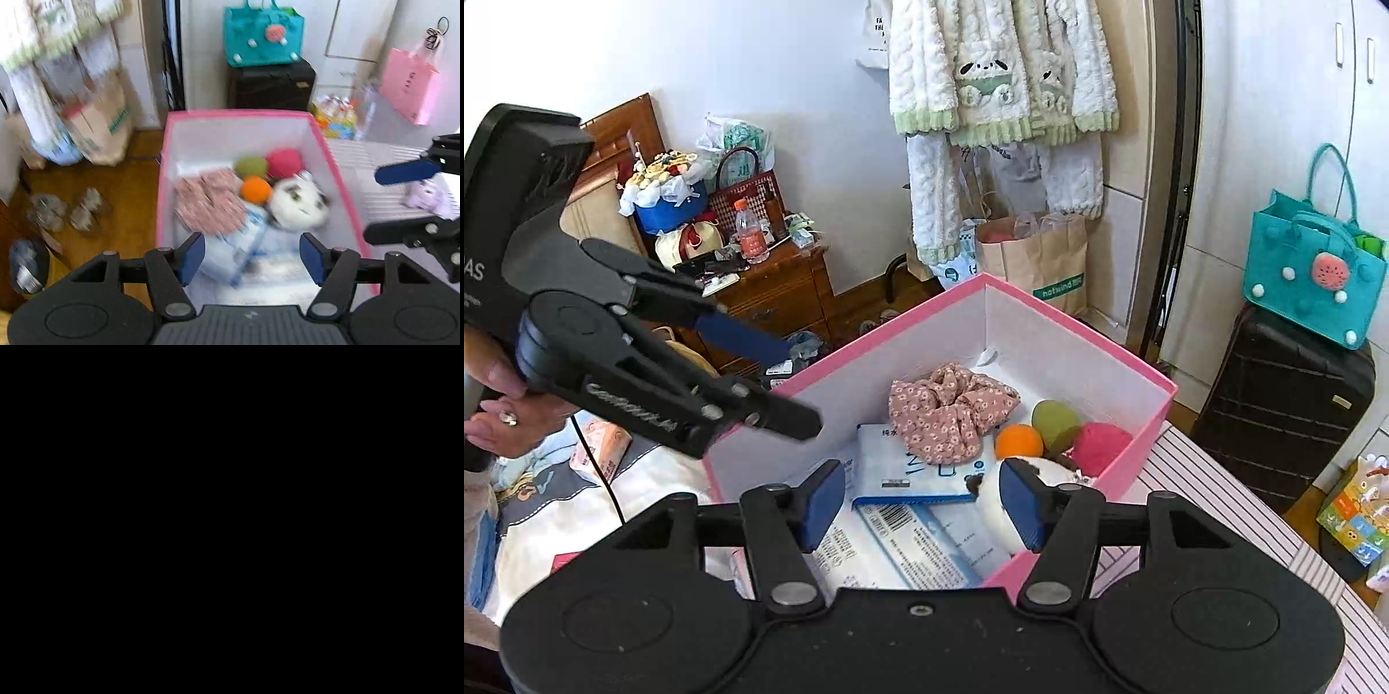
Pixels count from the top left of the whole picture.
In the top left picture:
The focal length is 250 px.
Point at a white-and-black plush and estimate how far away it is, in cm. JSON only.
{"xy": [297, 204], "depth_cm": 29.3}
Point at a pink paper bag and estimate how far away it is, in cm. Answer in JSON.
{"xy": [410, 84], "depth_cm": 85.7}
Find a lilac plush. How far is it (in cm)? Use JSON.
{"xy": [427, 195], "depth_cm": 37.8}
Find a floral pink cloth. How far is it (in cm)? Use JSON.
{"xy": [207, 201], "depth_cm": 31.1}
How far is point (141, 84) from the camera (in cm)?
112.4
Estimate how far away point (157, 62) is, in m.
1.133
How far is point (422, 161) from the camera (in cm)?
15.6
